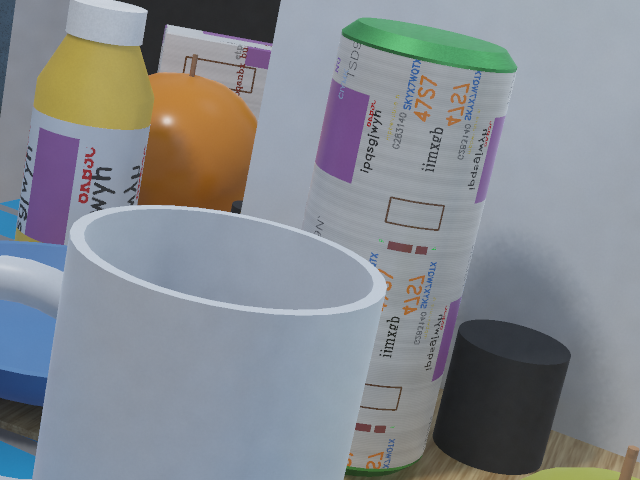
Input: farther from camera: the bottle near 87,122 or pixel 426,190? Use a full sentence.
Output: Between the bottle near 87,122 and pixel 426,190, the greater distance from the camera belongs to the bottle near 87,122.
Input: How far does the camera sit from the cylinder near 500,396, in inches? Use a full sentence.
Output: The distance between the lens and the cylinder near 500,396 is 15.9 in.
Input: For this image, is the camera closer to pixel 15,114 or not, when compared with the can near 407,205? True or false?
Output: false
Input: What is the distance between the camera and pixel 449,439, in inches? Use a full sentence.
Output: Relative to the camera, pixel 449,439 sits at a depth of 16.4 in.
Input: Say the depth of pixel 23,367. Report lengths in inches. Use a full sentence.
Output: Pixel 23,367 is at a depth of 16.0 in.
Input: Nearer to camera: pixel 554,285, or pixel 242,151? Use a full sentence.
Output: Weighing pixel 554,285 against pixel 242,151 for camera distance, the nearer is pixel 554,285.
